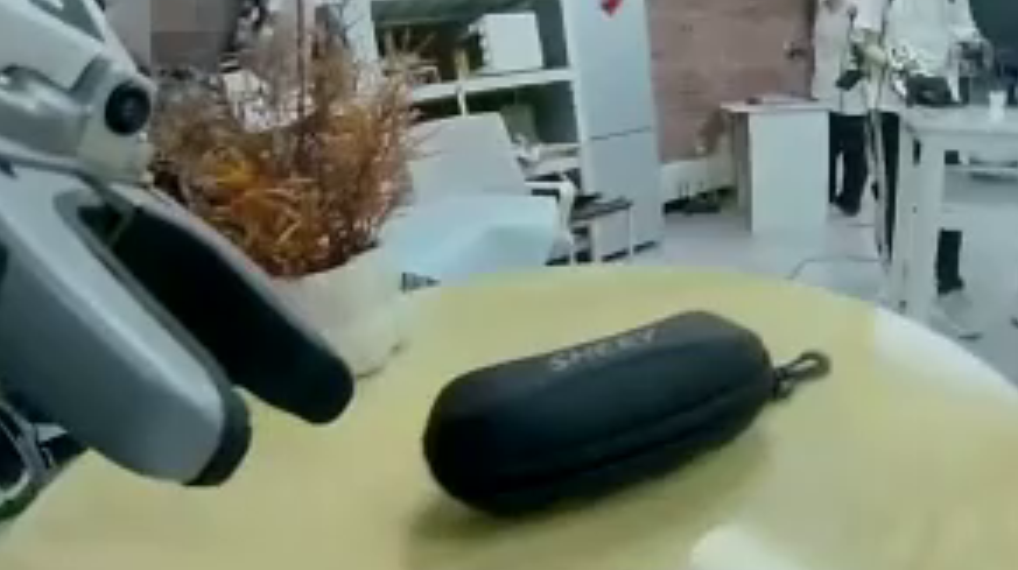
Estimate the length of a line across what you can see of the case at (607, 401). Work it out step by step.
Actual span ≈ 6.4 cm
Endpoints: (591, 340), (631, 485)
Span in the image = √((631 - 591)² + (485 - 340)²) = 150 px
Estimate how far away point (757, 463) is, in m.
0.224
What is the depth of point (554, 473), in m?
0.203
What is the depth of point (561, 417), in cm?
20.2
